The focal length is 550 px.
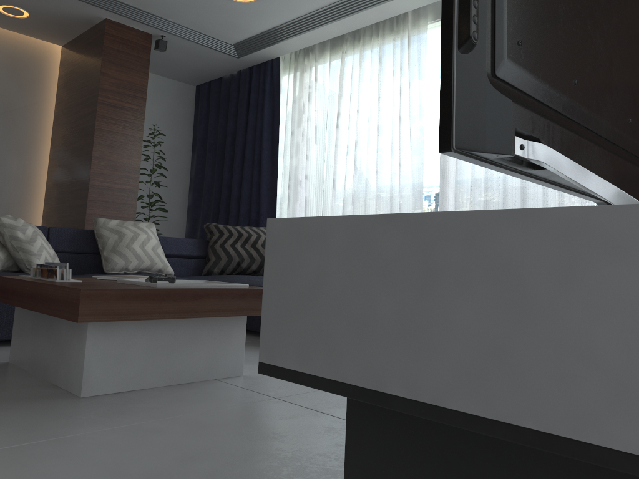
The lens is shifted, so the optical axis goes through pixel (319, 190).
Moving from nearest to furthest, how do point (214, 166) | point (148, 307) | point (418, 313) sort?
point (418, 313)
point (148, 307)
point (214, 166)

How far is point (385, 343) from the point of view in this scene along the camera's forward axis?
578 mm

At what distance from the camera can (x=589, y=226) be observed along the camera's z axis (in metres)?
0.45

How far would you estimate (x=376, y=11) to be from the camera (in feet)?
15.1

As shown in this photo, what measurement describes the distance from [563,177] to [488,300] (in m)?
0.33

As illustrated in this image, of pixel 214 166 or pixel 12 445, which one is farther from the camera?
pixel 214 166

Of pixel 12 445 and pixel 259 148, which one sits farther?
pixel 259 148

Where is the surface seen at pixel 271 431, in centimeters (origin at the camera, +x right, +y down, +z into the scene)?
(-13, 64, 146)

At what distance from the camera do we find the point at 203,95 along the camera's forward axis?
261 inches

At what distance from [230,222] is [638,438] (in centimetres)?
562

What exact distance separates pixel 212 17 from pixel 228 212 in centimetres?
215

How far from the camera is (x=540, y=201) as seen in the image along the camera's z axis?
3662mm

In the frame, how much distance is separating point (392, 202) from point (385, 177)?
24 centimetres

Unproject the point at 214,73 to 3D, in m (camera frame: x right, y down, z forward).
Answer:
(-1.20, -1.33, 6.31)

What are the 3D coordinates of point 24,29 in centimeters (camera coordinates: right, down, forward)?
(-283, -155, 529)

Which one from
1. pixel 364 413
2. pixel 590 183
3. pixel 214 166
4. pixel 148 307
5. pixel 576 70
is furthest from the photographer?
pixel 214 166

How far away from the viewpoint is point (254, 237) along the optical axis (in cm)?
445

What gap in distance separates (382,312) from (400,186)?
3.93 m

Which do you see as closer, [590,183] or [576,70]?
[590,183]

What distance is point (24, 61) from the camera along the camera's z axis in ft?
18.1

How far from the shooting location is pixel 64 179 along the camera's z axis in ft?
16.9

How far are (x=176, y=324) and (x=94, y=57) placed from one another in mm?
3827

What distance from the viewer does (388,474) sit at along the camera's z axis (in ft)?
2.50
